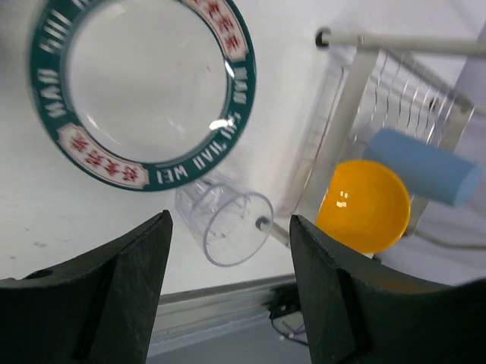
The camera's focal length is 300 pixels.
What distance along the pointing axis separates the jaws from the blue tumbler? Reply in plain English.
0.169 metres.
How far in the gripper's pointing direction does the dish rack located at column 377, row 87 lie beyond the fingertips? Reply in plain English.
About 0.342 metres, forward only.
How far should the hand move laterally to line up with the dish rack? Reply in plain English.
Close to 0.218 metres right.
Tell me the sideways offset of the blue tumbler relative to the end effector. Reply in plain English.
Roughly 0.246 metres right for the blue tumbler.
